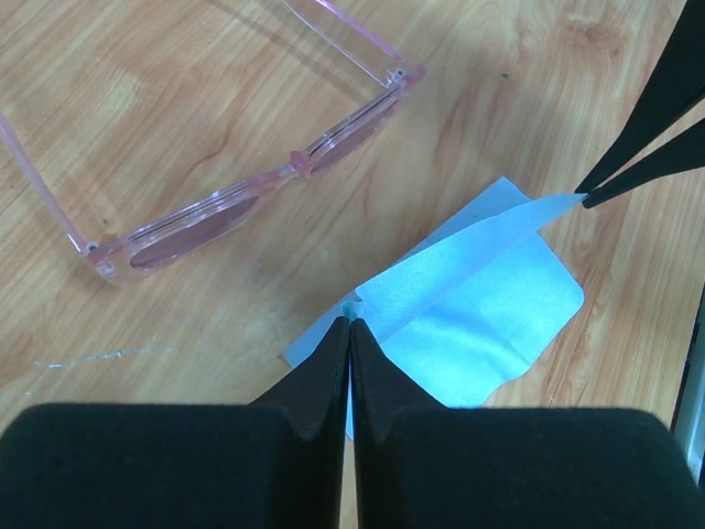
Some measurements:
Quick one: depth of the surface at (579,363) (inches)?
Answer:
About 8.8 inches.
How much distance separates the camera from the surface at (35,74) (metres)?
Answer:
About 0.191 metres.
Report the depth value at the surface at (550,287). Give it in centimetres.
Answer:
About 22.9 centimetres.
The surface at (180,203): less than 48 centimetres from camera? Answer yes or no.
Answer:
Yes.
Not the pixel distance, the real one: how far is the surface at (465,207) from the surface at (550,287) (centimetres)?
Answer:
About 5.7 centimetres.
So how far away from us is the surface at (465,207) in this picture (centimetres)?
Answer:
About 22.5 centimetres.
